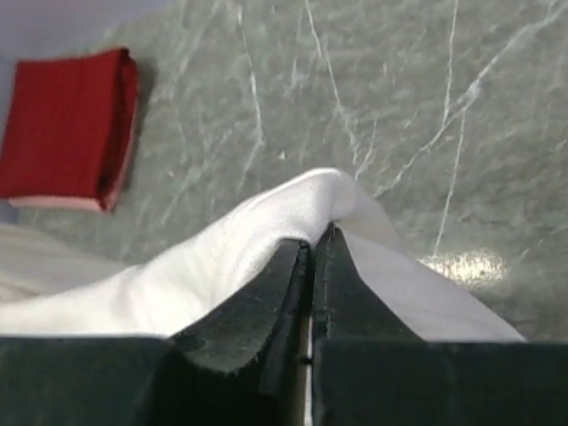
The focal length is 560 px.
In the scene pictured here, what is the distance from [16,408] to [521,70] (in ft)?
1.848

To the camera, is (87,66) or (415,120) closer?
(415,120)

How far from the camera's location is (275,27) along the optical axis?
70.3 centimetres

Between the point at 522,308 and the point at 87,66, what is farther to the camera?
the point at 87,66

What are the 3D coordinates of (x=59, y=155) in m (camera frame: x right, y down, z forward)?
(-0.315, -0.083, 0.820)

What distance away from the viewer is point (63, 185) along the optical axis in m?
0.798

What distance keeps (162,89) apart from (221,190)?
198 millimetres

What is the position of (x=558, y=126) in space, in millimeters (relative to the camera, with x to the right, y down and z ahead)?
(252, -79, 492)

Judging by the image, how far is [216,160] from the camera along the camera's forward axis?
71.9cm

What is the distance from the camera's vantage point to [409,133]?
0.575m

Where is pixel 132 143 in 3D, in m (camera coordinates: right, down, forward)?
(-0.212, -0.099, 0.808)

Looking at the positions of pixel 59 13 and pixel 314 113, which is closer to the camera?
pixel 314 113

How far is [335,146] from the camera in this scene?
0.624 meters

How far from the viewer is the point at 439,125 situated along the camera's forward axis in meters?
0.557

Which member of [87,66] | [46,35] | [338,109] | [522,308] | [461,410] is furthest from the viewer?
[46,35]

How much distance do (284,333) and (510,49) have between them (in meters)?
0.528

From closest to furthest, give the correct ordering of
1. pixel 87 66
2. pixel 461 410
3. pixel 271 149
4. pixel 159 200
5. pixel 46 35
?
pixel 461 410
pixel 271 149
pixel 159 200
pixel 87 66
pixel 46 35

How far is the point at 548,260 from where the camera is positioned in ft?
1.575

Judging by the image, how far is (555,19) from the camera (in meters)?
0.507

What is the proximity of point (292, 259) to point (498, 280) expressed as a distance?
434 mm

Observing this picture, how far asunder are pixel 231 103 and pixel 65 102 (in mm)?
280

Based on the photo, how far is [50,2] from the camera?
2.762ft

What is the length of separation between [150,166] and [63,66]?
23.0cm
